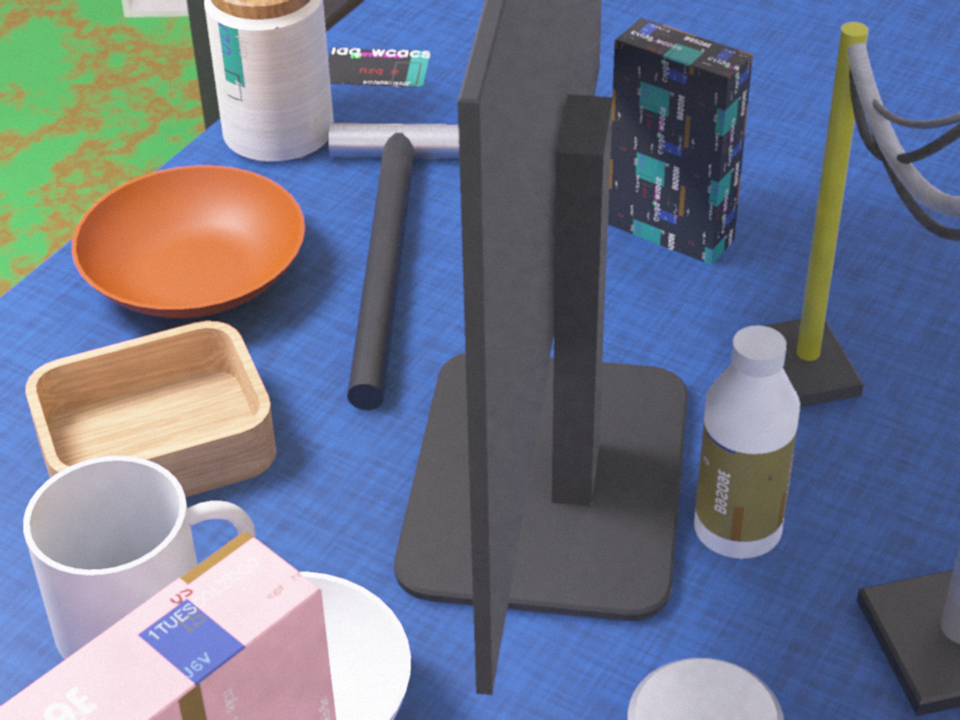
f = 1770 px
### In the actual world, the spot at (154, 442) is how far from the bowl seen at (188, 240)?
around 21.4 cm

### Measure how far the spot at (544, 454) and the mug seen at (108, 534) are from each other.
around 28.1 cm

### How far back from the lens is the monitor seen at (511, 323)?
around 79.3 cm

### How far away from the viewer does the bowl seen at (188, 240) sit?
around 133.1 cm

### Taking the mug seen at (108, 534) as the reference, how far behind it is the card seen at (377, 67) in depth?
around 43.3 cm

